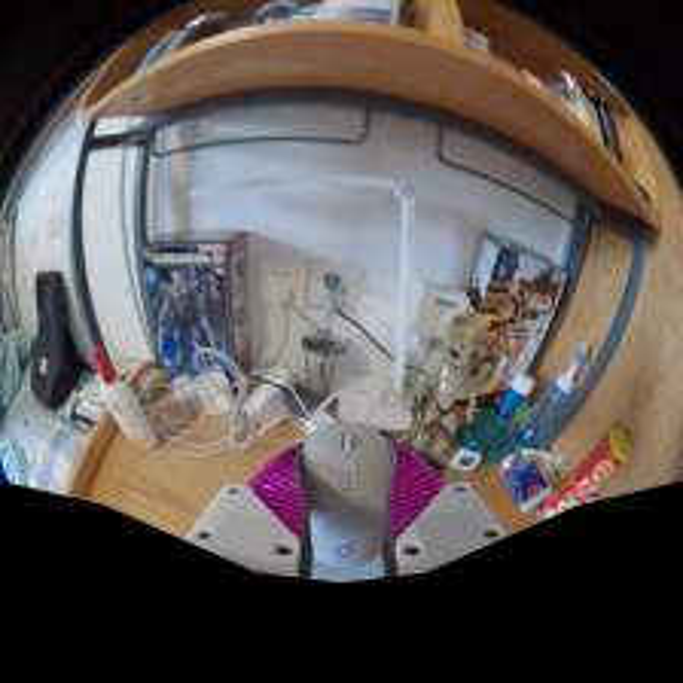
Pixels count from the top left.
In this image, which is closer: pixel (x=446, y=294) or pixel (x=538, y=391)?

pixel (x=446, y=294)

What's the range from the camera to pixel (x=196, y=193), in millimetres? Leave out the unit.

376

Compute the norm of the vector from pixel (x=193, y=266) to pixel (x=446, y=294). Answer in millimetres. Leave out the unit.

423

